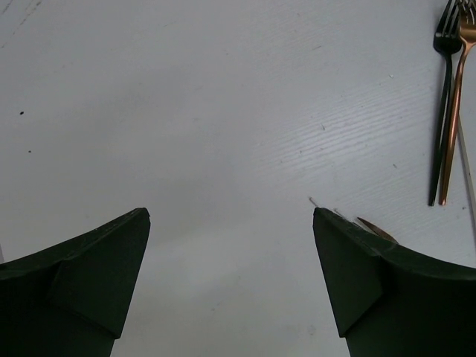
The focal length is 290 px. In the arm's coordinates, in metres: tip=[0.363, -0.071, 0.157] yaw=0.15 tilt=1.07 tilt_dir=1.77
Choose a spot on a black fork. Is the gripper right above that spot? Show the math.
Black fork: pixel (447, 42)
Spot straight below the gripper: (248, 224)
Gap right in the image ≈ 0.205 m
Gap up in the image ≈ 0.180 m
Image right, in the arm's axes = (cos(yaw), sin(yaw)) = (cos(0.15), sin(0.15)) = (0.989, 0.149)
Image up, in the arm's axes = (-sin(yaw), cos(yaw)) = (-0.149, 0.989)
Move = gap right · image right + gap up · image up = 0.205 · (0.989, 0.149) + 0.180 · (-0.149, 0.989) = (0.176, 0.209) m
Target = tip + move = (0.363, -0.071) + (0.176, 0.209) = (0.539, 0.138) m
Length of the move = √(0.176² + 0.209²) = 0.273 m
Lined up (within 0.02 m)? 0.273 ≥ 0.02, so no
